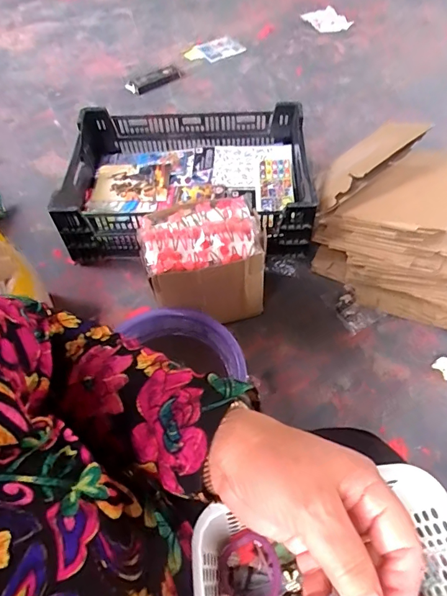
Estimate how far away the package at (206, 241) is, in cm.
82.4
